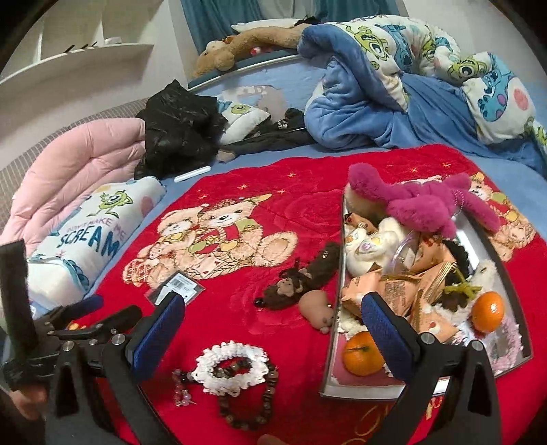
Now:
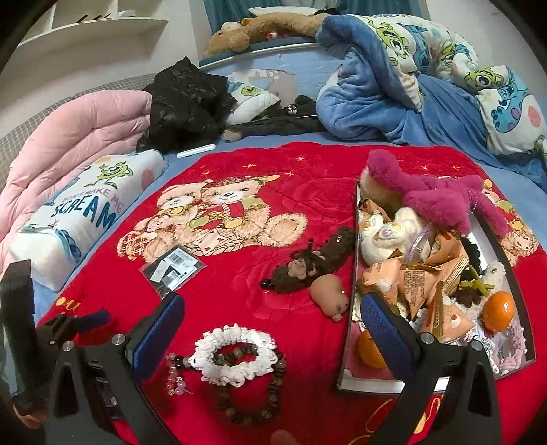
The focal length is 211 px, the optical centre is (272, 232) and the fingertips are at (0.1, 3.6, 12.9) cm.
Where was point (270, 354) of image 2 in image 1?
[262, 366]
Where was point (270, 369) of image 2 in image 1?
[262, 379]
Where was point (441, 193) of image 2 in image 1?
[420, 201]
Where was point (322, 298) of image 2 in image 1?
[310, 312]
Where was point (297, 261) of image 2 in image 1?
[284, 280]
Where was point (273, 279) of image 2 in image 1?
[265, 297]
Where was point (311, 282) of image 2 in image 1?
[299, 298]
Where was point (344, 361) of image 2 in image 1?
[330, 371]
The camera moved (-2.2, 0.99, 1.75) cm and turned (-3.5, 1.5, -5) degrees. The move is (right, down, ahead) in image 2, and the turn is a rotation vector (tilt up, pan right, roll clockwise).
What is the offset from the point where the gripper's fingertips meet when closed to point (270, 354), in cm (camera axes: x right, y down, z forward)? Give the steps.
Match in image 1: (262, 366)
Lens distortion: too large to triangulate
Depth ~ 15.2 cm
Right of the camera ~ -0.2 cm
Down from the camera ~ 10.0 cm
Offset = (right, down, depth) - fingertips = (-0.2, 10.0, 15.2) - (0.1, 3.6, 12.9) = (-0.3, 6.4, 2.3) cm
Would the fingertips close on that exact spot? no
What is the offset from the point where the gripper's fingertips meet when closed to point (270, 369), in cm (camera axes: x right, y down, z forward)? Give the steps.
Match in image 1: (262, 379)
Lens distortion: too large to triangulate
Depth ~ 14.3 cm
Right of the camera ~ -0.2 cm
Down from the camera ~ 10.9 cm
Offset = (right, down, depth) - fingertips = (-0.2, 10.9, 14.3) - (0.1, 3.6, 12.9) = (-0.3, 7.3, 1.4) cm
Would the fingertips close on that exact spot? no
